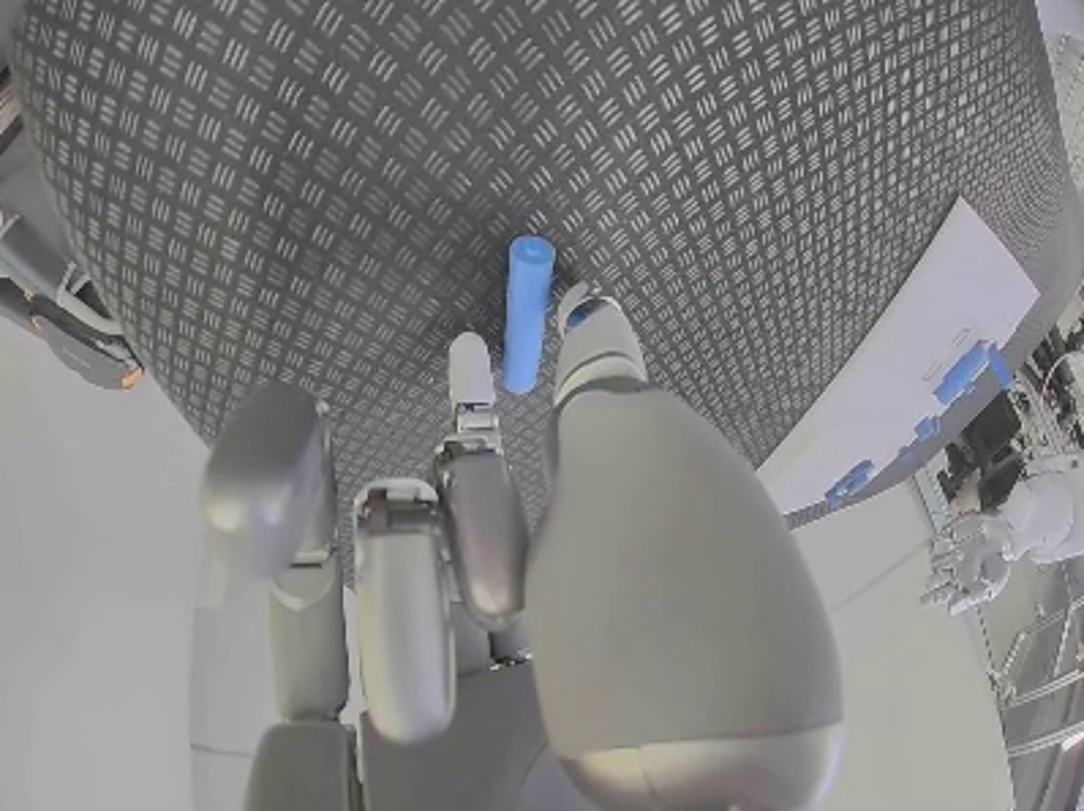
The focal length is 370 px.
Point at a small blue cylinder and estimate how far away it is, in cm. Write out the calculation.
Location: (527, 314)
Opposite edges: (524, 393), (532, 236)
Size in the image = √((532 - 524)² + (393 - 236)²) = 157 px
Real size ≈ 5.1 cm
Depth = focal length · real size / size in the image = 370 · 5.1 / 157 = 12.0 cm
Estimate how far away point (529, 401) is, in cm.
17.5
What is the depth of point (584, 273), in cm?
12.8
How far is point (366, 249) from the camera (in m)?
0.101
